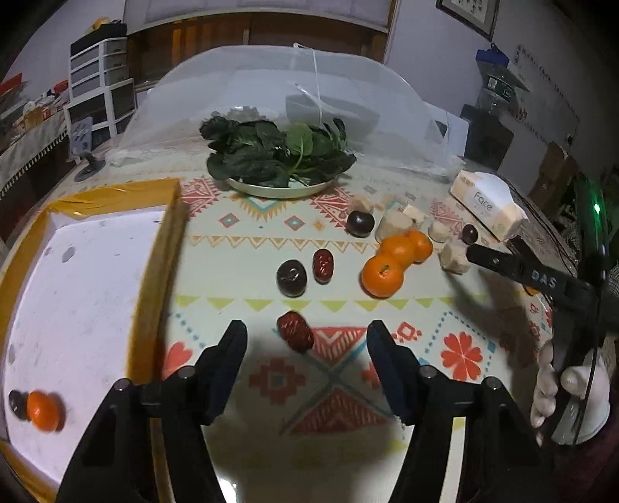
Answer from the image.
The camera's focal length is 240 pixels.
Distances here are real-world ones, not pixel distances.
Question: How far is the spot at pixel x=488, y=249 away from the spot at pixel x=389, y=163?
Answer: That's roughly 27.8 cm.

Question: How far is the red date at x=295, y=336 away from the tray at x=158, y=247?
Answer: That's roughly 12.5 cm.

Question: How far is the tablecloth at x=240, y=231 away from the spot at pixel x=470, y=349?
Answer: That's roughly 25.8 cm.

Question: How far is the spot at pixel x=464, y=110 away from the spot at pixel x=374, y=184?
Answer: That's roughly 157.4 cm.

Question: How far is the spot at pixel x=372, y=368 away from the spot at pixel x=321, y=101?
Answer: That's roughly 50.9 cm.

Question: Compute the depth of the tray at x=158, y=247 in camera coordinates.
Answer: Estimated at 16.0 cm.

